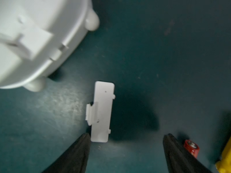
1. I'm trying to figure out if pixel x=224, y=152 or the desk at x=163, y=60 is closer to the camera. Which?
desk at x=163, y=60
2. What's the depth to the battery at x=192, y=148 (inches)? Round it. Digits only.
4
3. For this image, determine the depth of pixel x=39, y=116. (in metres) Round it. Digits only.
0.10
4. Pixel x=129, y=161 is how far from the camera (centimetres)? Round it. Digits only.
11
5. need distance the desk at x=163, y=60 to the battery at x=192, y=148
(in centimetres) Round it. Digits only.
9
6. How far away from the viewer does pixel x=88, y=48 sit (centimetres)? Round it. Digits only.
8
